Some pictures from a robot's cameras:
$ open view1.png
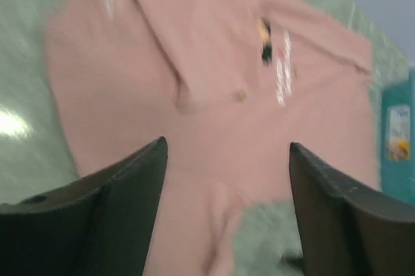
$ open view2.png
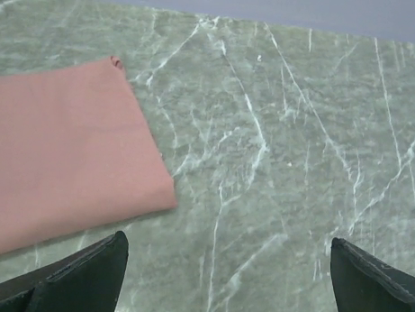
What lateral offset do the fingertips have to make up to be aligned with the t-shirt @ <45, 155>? Left: 20.6 cm.
